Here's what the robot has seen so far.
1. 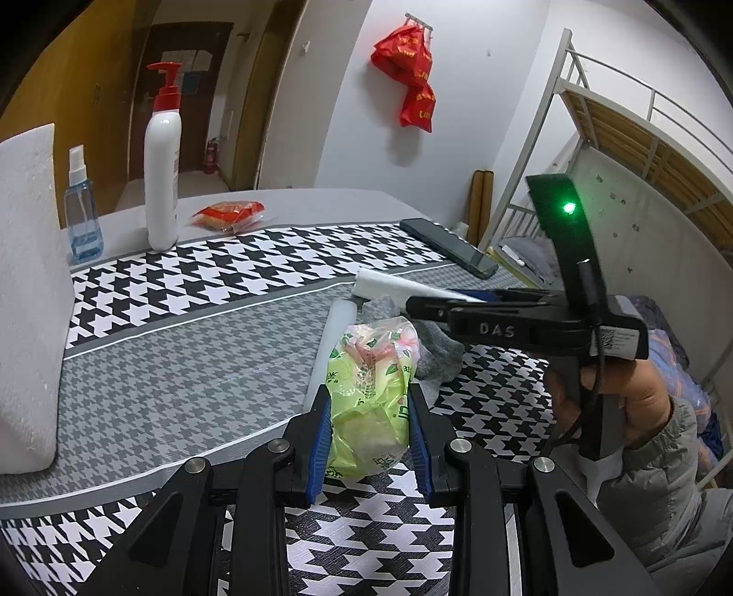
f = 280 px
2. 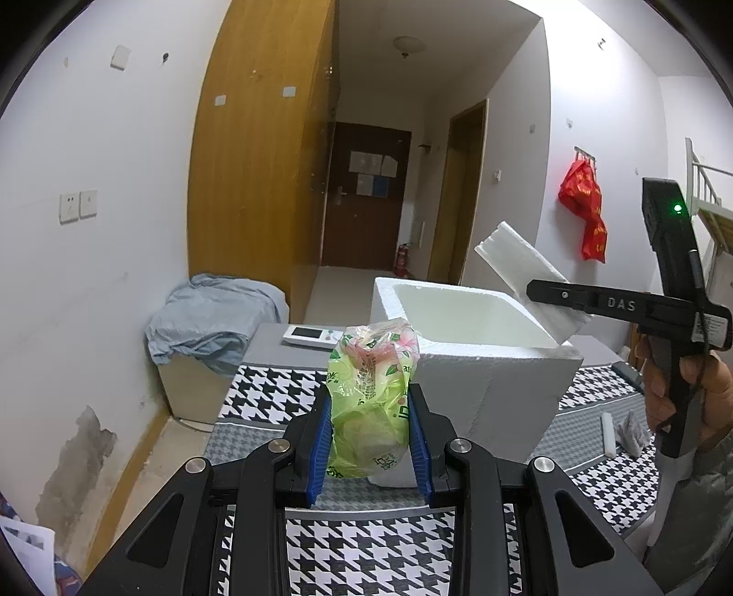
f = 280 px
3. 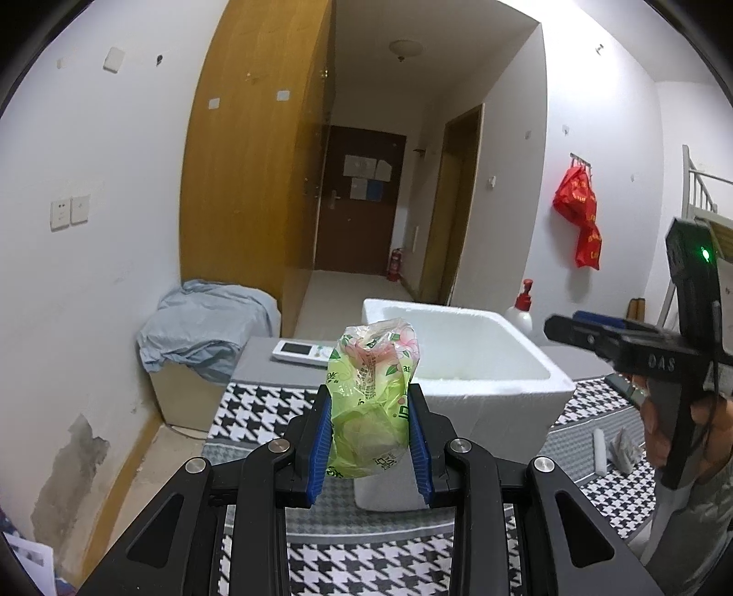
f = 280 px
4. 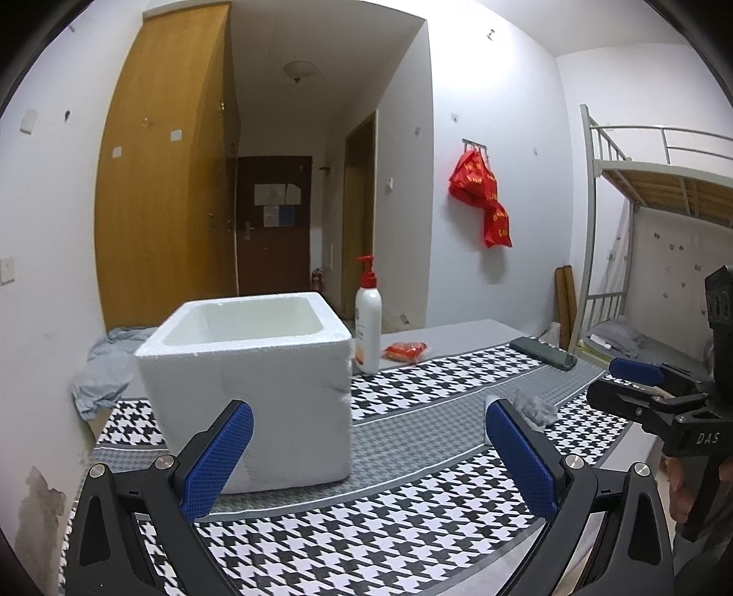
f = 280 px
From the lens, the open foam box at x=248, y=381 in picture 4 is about 19.5 centimeters away.
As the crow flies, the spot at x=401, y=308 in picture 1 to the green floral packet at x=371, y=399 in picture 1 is 13.8 centimeters.
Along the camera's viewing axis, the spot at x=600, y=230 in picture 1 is 148.5 centimeters out.
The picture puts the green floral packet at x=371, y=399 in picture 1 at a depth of 10.6 centimeters.
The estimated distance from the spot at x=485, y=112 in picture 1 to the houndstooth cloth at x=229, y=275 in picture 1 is 216.3 centimeters.
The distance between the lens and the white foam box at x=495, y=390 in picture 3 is 18.1 centimeters.
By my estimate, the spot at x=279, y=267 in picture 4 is 375.6 centimeters from the camera.
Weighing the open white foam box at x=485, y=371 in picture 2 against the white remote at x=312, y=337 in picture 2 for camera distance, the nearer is the open white foam box.
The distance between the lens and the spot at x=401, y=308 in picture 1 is 23.5 centimeters.
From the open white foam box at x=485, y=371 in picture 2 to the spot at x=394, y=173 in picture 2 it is 387.5 centimeters.
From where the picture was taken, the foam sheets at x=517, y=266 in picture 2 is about 21.5 centimeters away.
